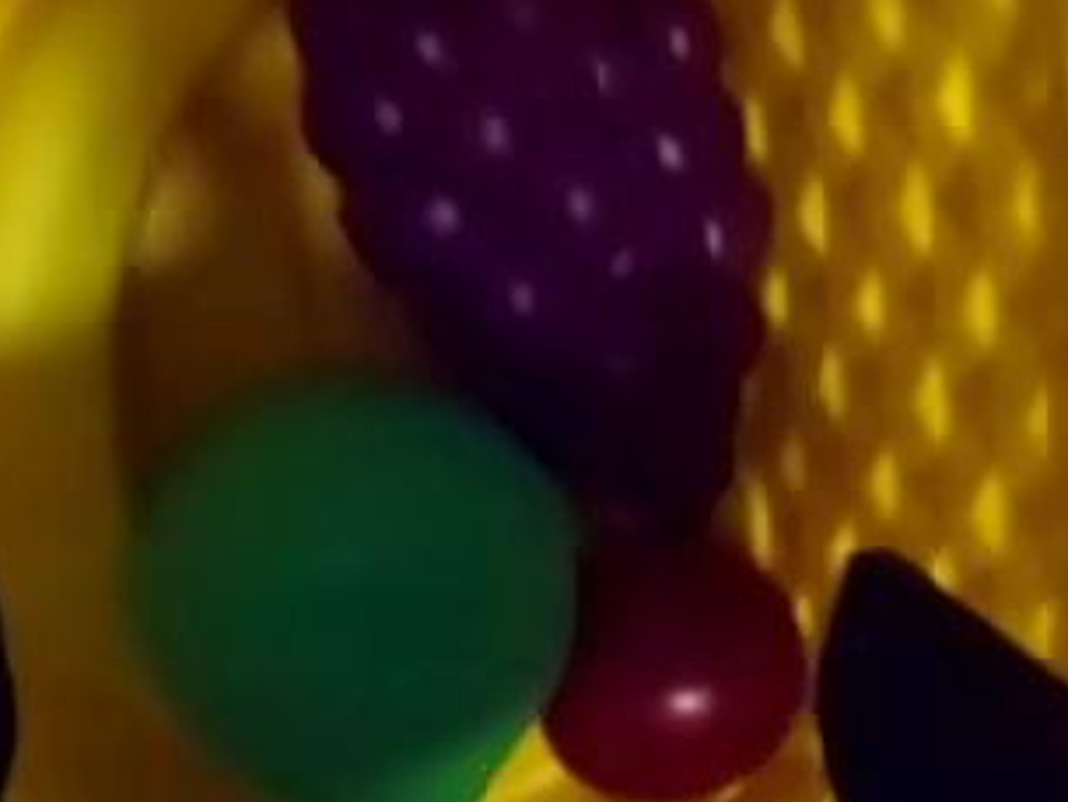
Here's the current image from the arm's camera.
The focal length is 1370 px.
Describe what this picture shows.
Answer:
A close-up of a bumpy purple object like a bunch of grapes, a blurry green round object and a shiny dark red one, with a bright yellow textured surface behind them and dark shapes at the lower edges.
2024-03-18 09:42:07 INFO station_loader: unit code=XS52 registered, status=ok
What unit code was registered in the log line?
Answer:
XS52
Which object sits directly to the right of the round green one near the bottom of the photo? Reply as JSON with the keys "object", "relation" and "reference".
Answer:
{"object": "shiny dark red round object", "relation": "next to, on the right of", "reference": "round green object"}
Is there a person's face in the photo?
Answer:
No, there is no face in the photo.
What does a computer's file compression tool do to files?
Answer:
It makes them take less space.
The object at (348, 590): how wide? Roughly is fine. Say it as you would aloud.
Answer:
Six centimetres.
